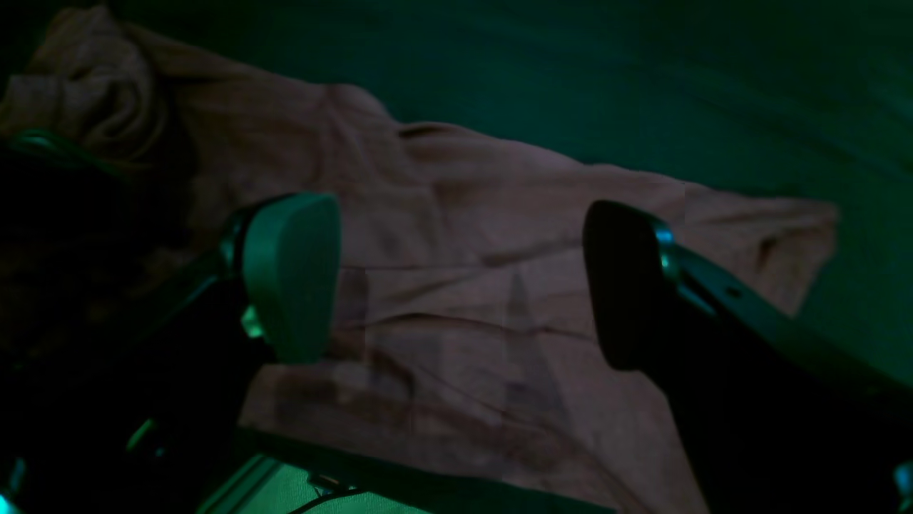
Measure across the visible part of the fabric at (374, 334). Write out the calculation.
Physical span ≈ 19.2 cm
Endpoints: (343, 450), (431, 123)
Span in pixels = √((431 − 343)² + (450 − 123)²) = 339 px
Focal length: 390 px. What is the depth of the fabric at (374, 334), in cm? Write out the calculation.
Distance = focal length × physical span ÷ span in pixels = 390 × 19.2 ÷ 339 = 22.1 cm
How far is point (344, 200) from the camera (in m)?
0.221
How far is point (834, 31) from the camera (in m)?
0.219
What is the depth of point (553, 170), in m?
0.220
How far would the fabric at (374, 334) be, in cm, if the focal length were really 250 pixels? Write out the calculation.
Distance = focal length × physical span ÷ span in pixels = 250 × 19.2 ÷ 339 = 14.2 cm
